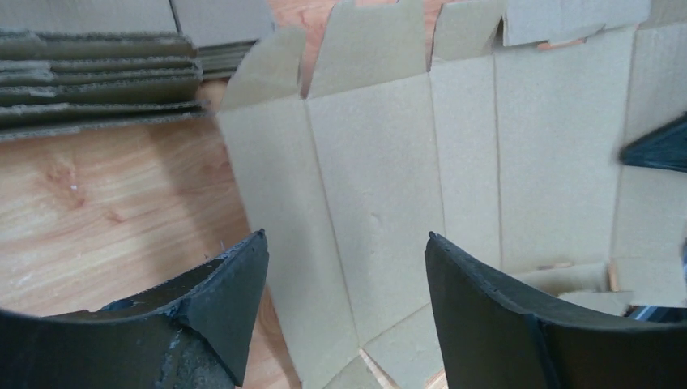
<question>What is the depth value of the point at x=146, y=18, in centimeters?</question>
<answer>19.6 centimeters.</answer>
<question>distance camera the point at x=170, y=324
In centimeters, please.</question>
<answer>6.7 centimeters.</answer>
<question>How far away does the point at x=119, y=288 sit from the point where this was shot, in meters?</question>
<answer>0.193 meters.</answer>
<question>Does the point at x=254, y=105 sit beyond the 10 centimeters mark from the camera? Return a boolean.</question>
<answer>True</answer>
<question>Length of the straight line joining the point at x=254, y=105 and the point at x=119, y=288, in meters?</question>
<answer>0.128 meters.</answer>
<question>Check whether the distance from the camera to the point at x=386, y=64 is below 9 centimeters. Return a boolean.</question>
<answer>False</answer>
